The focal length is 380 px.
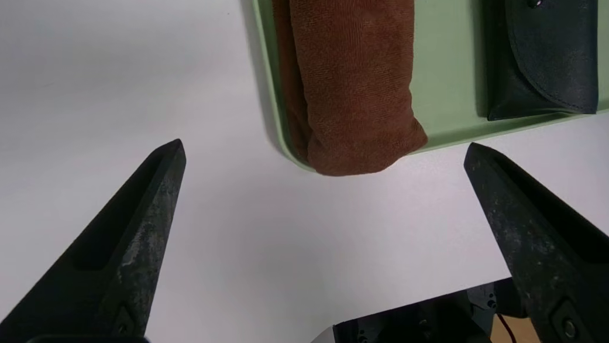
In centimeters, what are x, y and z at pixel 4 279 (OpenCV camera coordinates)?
(-21.5, 7.8, 26.5)

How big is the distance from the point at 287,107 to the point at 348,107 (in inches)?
2.18

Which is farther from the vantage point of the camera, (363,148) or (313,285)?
(313,285)

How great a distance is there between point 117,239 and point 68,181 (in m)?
0.21

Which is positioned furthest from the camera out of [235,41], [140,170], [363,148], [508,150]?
[508,150]

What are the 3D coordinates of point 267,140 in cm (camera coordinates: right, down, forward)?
(-2.7, -2.2, 27.4)

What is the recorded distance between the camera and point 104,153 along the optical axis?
0.26m

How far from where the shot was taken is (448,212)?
318 mm

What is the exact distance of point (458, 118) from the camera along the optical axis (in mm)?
295

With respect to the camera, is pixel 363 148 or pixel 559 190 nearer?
pixel 363 148

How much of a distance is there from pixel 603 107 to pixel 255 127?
0.948ft

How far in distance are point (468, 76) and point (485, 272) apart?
17.6 centimetres

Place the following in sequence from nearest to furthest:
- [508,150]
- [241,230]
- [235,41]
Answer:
[235,41]
[241,230]
[508,150]

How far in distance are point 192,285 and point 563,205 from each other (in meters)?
0.26

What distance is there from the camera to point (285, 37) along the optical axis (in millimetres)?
238

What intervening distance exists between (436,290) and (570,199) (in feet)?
0.47

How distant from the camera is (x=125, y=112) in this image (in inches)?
9.86

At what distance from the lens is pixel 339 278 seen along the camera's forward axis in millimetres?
315

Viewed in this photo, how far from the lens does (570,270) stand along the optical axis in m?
0.08

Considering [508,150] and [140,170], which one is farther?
[508,150]

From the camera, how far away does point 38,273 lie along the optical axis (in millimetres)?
268

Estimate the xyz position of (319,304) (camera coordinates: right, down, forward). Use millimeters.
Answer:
(13, 111, 319)

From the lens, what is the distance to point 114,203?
8.9 centimetres
